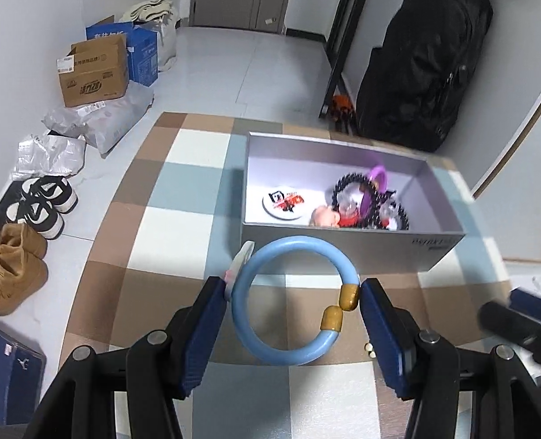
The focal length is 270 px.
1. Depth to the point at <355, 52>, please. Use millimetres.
1132 mm from the camera.
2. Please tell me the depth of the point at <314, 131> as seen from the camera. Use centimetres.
Its depth is about 34.7 cm.
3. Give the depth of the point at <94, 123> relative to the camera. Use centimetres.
Approximately 77.1 cm.
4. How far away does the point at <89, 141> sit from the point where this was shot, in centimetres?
It's roughly 82.3 cm from the lens.
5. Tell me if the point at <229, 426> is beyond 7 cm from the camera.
yes
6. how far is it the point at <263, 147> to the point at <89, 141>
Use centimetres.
About 92.2 cm apart.
